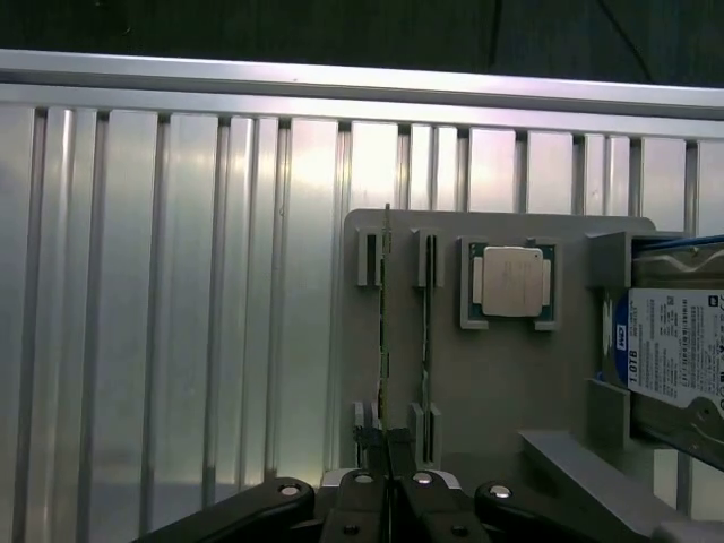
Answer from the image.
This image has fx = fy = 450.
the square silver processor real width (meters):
0.038
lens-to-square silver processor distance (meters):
0.276
